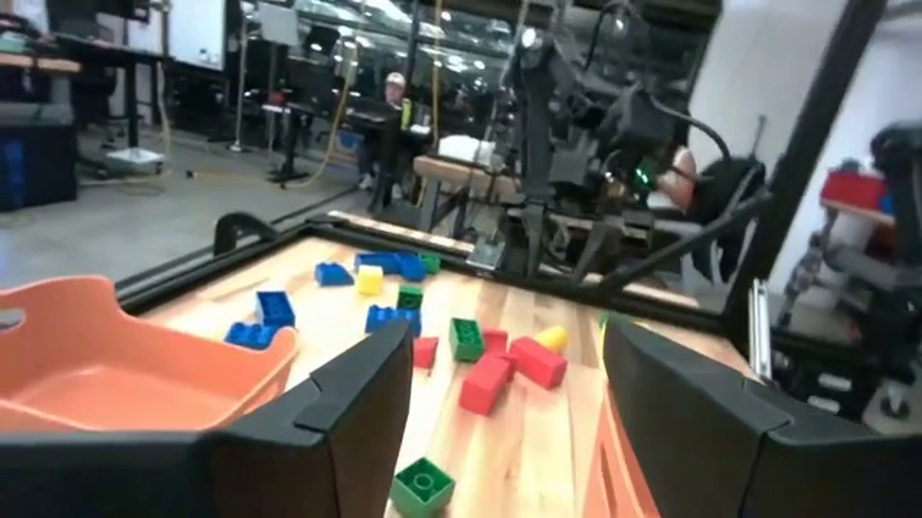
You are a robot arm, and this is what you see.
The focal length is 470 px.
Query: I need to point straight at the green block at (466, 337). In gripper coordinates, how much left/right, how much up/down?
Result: To line the gripper up with the green block at (466, 337) in its own frame, it should move 1.1 centimetres to the left and 20.6 centimetres down.
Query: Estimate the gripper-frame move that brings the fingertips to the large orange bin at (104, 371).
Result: It's 30.6 centimetres to the left, 15.7 centimetres down and 22.7 centimetres forward in the gripper's frame.
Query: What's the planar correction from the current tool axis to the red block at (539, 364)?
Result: The alignment correction needed for the red block at (539, 364) in the gripper's own frame is 6.8 centimetres to the right and 21.9 centimetres down.
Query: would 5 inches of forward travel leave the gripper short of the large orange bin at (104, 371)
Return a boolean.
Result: True
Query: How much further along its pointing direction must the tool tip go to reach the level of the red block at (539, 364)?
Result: Approx. 33.9 centimetres.
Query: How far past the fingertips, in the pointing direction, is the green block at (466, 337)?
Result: Something like 37.6 centimetres.
